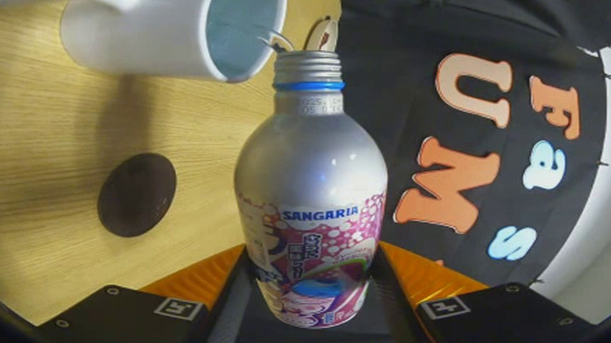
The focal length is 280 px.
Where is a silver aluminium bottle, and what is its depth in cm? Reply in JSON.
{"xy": [311, 187], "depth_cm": 9.8}
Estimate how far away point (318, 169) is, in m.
0.099
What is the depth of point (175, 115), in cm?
25.8
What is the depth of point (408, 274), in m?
0.103
